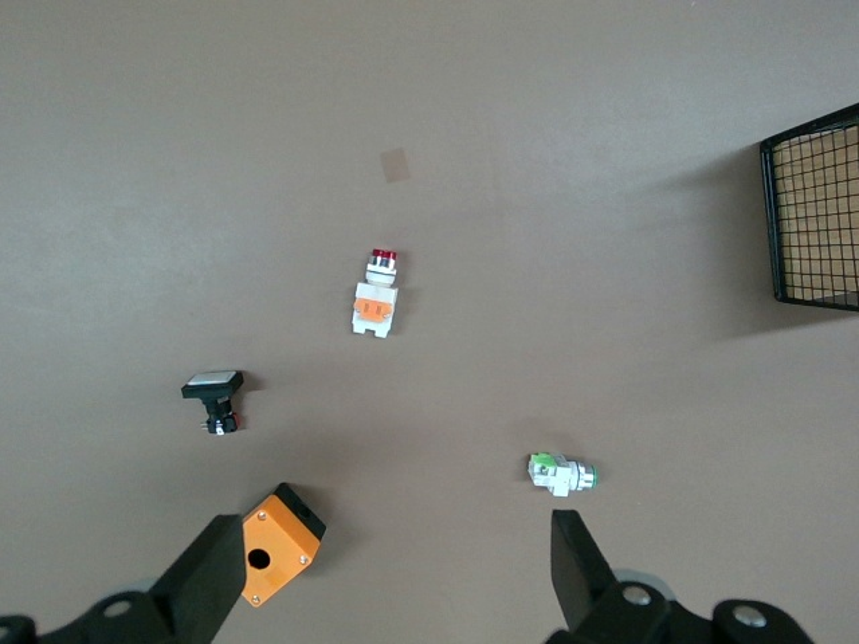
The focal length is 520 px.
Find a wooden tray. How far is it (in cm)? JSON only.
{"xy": [811, 213], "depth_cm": 48.8}
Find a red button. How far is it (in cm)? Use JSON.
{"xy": [375, 291], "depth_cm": 48.7}
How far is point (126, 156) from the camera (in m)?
0.502
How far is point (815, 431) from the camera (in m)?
0.525
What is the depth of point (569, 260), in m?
0.507
